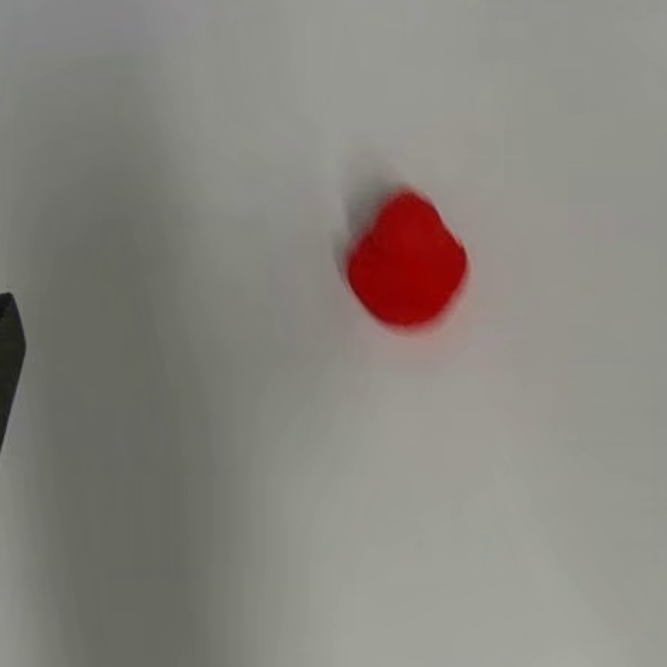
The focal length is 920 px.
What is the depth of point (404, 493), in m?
0.34
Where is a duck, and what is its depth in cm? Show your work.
Location: (407, 261)
Edges: (372, 316), (441, 218)
Apparent span = sqrt((441 - 372)**2 + (316 - 218)**2) = 120 px
Physical span ~ 4.6 cm
Distance = focal length * physical span / apparent span = 920 * 4.6 / 120 = 35.3 cm
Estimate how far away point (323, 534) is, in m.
0.34
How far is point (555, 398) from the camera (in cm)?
35.0
